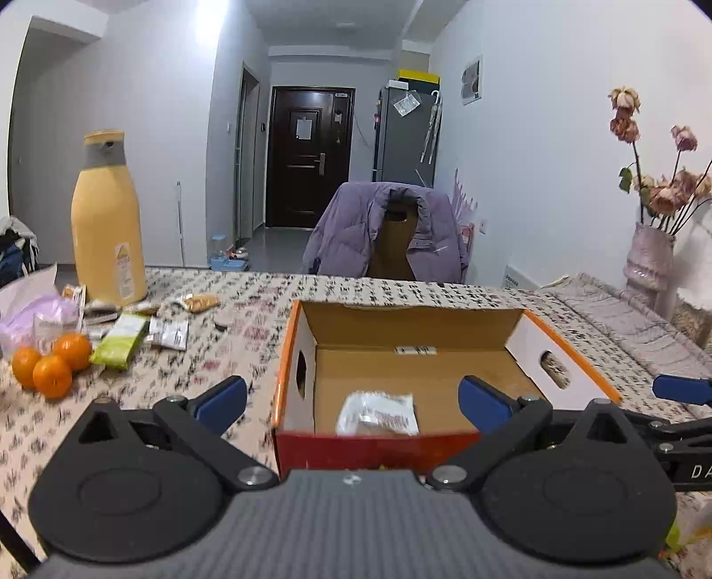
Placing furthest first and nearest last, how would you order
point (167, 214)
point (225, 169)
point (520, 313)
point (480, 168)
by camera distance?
point (225, 169) → point (167, 214) → point (480, 168) → point (520, 313)

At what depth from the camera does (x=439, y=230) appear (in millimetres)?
1220

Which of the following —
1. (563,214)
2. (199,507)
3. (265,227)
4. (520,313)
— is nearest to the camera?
(199,507)

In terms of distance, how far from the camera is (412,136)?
9.184 ft

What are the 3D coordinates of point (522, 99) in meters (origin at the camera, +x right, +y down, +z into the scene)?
(0.874, -1.022, 1.338)

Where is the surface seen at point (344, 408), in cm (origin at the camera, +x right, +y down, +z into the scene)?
(-0.9, 11.2, 32.4)

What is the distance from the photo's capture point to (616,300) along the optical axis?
0.654m

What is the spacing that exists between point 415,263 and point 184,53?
8.565ft

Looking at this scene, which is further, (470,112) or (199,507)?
(470,112)

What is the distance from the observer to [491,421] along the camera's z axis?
108mm

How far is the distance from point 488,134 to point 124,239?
201.8 cm

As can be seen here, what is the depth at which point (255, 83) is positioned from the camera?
3.310 metres

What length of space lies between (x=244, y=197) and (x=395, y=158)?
6.102ft

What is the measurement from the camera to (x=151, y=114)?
211.4 cm

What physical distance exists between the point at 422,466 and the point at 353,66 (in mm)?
4973

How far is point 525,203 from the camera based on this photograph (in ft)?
4.666

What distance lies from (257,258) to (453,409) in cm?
317.5

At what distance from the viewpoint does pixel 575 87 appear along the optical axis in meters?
0.916

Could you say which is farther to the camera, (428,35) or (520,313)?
(428,35)

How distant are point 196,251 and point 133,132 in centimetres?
126.7

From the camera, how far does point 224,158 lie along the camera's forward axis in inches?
109.97

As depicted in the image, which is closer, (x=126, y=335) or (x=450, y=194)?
(x=126, y=335)

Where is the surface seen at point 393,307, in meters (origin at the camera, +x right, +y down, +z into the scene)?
(0.051, 0.013, 0.424)
